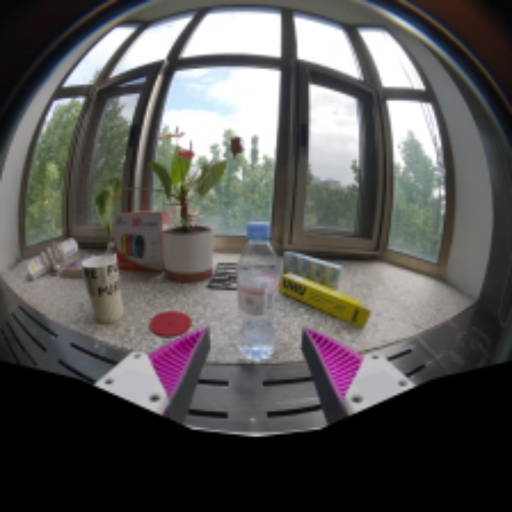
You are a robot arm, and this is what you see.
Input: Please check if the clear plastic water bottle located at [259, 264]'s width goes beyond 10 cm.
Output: No
